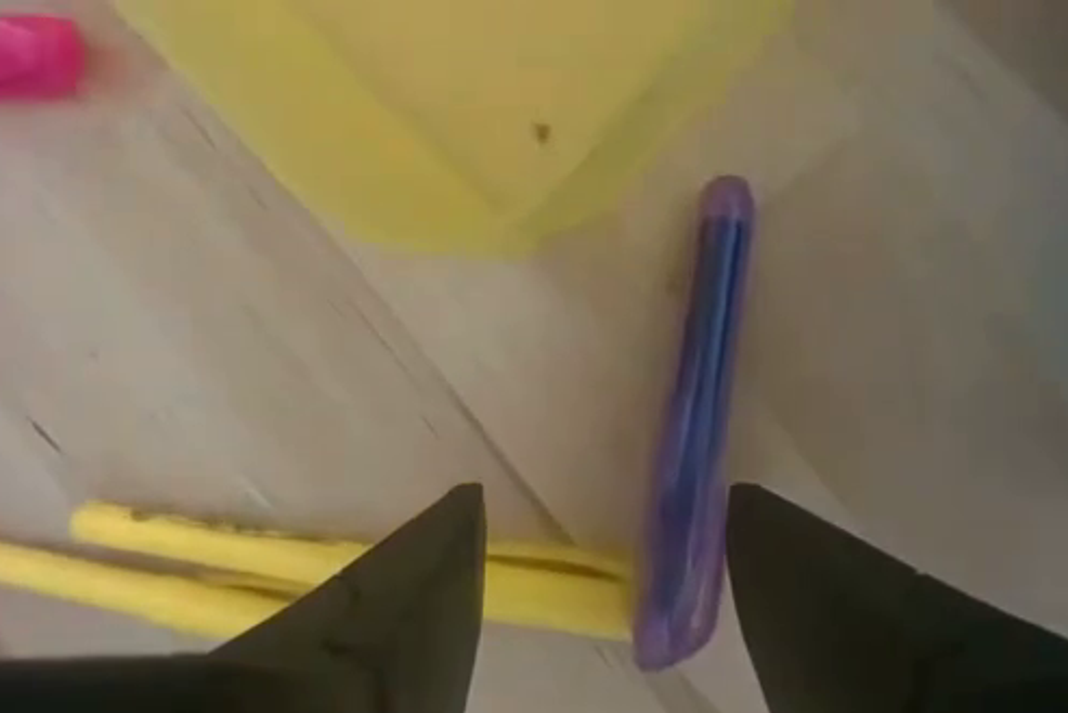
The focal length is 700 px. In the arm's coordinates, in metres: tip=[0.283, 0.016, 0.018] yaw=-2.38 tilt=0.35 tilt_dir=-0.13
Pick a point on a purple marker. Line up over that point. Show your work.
Purple marker: at (685, 532)
Going straight down, the gripper lands at: (634, 471)
Error right in the picture ≈ 0.010 m
Error up in the picture ≈ -0.010 m
Picture right, in the arm's axes = (cos(yaw), sin(yaw)) = (cos(-2.38), sin(-2.38)) = (-0.724, -0.690)
Picture up, in the arm's axes = (-sin(yaw), cos(yaw)) = (0.690, -0.724)
Move = error right × picture right + error up × picture up = 0.010 × (-0.724, -0.690) + (-0.010) × (0.690, -0.724) = (-0.014, 0.000) m
Target = tip + move = (0.283, 0.016) + (-0.014, 0.000) = (0.269, 0.016) m
Length of the move = √((-0.014)² + 0.000²) = 0.014 m
Lined up before the move (within 0.02 m)? 0.014 < 0.02, so yes
